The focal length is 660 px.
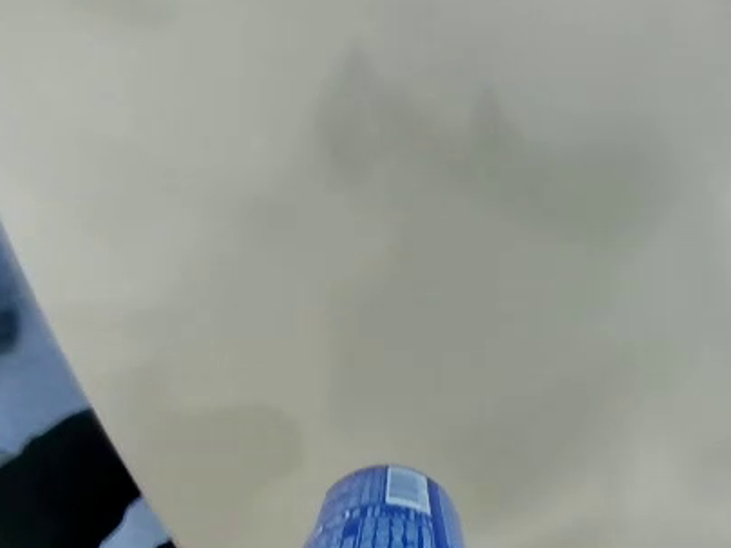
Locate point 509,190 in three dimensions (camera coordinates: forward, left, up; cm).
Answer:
(39.8, -8.9, 5.1)

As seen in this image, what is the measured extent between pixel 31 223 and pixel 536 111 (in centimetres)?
36.4

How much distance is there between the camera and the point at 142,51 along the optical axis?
0.395 meters

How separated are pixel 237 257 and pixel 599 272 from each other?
0.240 metres

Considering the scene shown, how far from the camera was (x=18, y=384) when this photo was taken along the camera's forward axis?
1387 mm

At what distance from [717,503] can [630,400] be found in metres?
0.138

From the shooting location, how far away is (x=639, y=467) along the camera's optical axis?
454mm

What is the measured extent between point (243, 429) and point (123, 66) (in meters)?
0.276

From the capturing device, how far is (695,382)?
1.395 ft

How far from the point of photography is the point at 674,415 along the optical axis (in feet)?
1.432

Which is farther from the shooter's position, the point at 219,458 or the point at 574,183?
the point at 219,458

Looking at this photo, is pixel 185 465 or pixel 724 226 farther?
pixel 185 465

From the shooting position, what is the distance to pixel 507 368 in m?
0.438

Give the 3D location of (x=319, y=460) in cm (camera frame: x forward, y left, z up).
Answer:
(48.4, 3.5, -14.1)

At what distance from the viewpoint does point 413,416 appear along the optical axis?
460mm

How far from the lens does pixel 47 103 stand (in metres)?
0.415

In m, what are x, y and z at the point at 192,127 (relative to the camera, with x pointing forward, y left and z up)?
(0.408, 0.112, 0.095)

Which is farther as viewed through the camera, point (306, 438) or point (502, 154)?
point (306, 438)

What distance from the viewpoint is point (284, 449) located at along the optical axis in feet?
1.587

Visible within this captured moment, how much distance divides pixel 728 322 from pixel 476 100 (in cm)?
23.3

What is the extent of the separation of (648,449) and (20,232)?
1.639 feet
